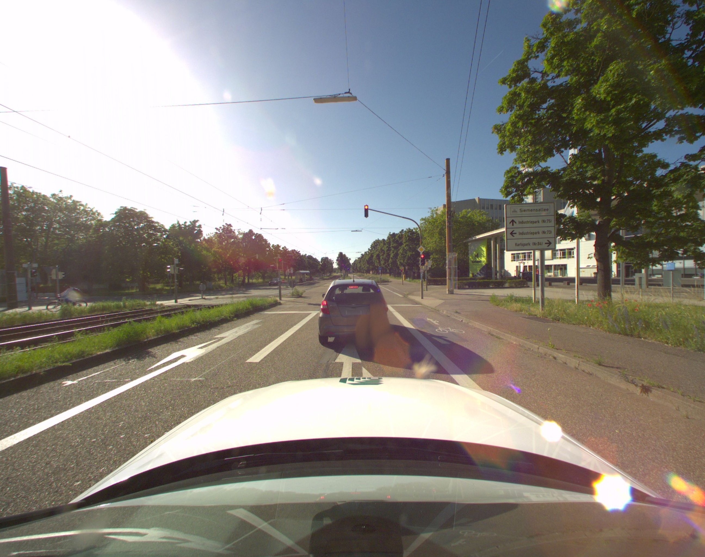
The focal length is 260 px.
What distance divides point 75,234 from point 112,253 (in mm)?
16858

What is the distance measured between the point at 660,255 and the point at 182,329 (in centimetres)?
1631

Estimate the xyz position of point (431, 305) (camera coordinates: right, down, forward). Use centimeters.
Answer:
(409, 157, 1449)

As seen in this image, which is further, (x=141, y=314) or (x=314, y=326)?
(x=141, y=314)

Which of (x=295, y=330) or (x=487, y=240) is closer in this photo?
(x=295, y=330)

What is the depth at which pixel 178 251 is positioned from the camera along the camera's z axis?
5060 cm

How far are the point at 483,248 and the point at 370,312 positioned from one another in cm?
4883

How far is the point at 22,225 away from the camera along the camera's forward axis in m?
38.6

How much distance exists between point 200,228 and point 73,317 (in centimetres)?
3774

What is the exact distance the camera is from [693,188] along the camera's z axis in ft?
28.3

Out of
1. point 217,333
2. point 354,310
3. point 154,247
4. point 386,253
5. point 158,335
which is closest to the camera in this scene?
point 354,310

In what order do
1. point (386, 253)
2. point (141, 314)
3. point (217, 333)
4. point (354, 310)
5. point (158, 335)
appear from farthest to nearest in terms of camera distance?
1. point (386, 253)
2. point (141, 314)
3. point (217, 333)
4. point (158, 335)
5. point (354, 310)

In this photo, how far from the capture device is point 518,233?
10.1 meters

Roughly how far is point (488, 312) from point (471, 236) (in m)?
46.4

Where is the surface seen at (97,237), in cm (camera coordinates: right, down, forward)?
(-3564, -528, 3615)

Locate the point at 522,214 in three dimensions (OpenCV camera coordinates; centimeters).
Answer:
(630, -237, 1009)

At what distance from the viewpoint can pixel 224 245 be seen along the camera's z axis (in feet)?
177

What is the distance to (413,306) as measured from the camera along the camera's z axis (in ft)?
47.3

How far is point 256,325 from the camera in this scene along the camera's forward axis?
28.8 feet

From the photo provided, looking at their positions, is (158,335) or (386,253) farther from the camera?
(386,253)

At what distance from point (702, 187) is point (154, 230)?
5210cm

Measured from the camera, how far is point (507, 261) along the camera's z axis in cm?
7958

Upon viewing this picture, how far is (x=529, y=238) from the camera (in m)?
10.1
